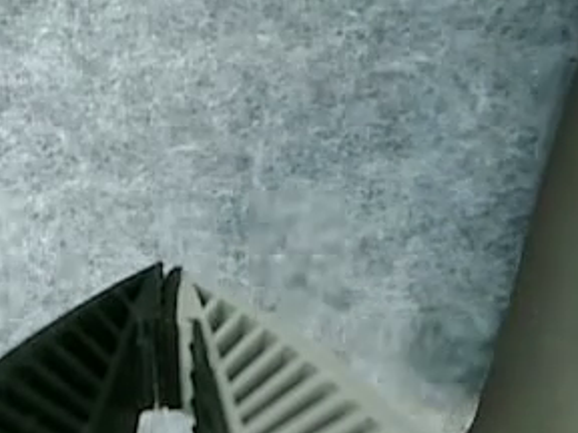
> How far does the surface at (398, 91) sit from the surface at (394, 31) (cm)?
Straight line: 1.2 cm.
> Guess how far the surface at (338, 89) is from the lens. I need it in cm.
It's 15.9 cm away.
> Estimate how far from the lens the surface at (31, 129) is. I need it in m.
Around 0.163 m.
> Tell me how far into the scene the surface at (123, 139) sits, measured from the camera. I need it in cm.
I'd say 16.4 cm.
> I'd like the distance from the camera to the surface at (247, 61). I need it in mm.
155 mm.
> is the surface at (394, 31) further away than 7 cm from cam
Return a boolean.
true
